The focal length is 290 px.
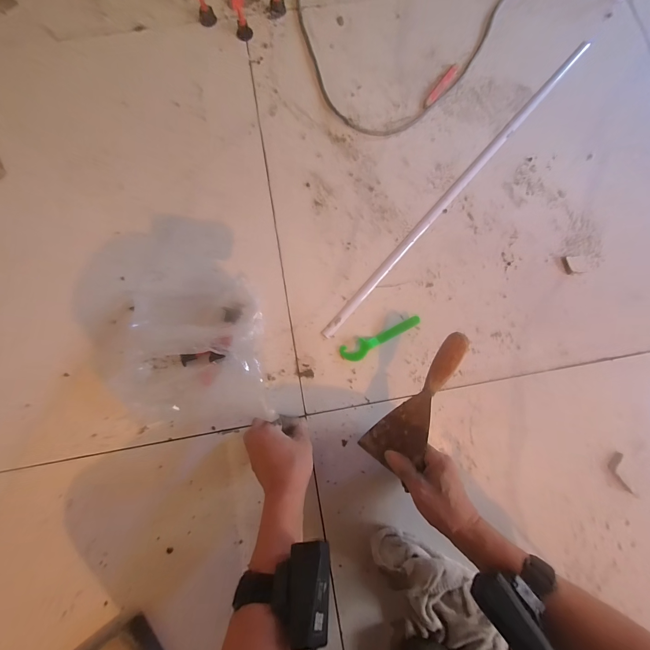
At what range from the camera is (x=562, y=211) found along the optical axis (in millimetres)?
509

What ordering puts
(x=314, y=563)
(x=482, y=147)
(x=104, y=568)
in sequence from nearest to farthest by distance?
1. (x=314, y=563)
2. (x=104, y=568)
3. (x=482, y=147)

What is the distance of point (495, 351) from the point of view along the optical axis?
476 millimetres

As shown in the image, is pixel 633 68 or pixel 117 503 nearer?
pixel 117 503

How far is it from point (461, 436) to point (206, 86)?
0.768m

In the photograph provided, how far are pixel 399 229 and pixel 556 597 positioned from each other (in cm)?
50.2

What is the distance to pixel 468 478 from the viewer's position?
445 millimetres

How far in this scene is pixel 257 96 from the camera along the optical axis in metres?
0.541

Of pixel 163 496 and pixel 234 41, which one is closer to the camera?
pixel 163 496

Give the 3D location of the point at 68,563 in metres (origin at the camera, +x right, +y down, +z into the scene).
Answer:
(-0.374, 0.347, 0.422)

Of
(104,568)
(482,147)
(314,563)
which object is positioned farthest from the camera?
(482,147)

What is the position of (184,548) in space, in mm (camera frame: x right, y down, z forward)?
(-205, 326, 423)

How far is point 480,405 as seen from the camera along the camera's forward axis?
0.462 meters

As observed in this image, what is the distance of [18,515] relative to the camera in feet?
1.412

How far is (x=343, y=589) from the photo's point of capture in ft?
1.378

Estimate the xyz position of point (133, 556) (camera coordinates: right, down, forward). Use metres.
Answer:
(-0.277, 0.335, 0.419)

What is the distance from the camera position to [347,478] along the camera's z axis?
441 mm

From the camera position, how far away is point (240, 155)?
0.531m

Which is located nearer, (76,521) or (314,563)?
(314,563)

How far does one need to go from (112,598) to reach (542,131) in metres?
1.016

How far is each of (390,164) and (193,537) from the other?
68.6 cm

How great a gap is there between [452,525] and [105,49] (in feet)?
3.196

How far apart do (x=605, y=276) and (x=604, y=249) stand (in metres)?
0.051
